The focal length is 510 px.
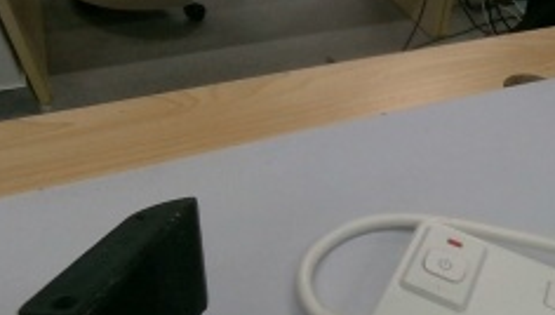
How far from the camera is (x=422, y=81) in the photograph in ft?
1.298

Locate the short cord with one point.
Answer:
[309, 280]

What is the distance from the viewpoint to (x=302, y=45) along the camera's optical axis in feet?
5.396

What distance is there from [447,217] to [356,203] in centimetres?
5.0

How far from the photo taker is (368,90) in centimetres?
38.7

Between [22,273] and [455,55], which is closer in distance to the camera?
[22,273]

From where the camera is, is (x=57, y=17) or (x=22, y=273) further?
(x=57, y=17)

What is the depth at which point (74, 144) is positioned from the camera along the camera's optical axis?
344 millimetres

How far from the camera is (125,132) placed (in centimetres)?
35.2

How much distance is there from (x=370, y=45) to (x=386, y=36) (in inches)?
3.74

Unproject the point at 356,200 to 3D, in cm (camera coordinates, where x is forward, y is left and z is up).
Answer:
(27.1, -4.3, -2.3)

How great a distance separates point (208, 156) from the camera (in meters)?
0.302

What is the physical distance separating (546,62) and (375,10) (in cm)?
148.3

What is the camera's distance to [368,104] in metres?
0.374

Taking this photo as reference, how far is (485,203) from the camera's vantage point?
267 millimetres

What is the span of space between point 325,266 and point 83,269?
17.5 cm

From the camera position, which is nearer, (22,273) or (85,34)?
(22,273)

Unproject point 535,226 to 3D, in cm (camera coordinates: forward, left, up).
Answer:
(25.2, -13.7, -3.7)
